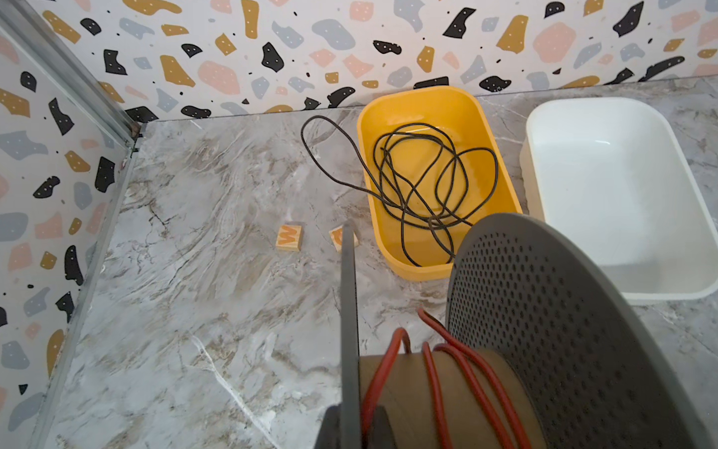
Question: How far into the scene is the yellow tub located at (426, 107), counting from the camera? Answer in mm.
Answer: 481mm

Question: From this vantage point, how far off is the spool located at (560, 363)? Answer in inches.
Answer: 3.7in

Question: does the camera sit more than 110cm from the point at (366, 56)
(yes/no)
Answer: no

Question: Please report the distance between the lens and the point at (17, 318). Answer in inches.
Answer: 16.4in

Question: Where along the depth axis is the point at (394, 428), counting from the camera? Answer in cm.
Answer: 9.4cm

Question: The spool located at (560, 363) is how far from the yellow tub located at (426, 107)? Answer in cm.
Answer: 43.3cm

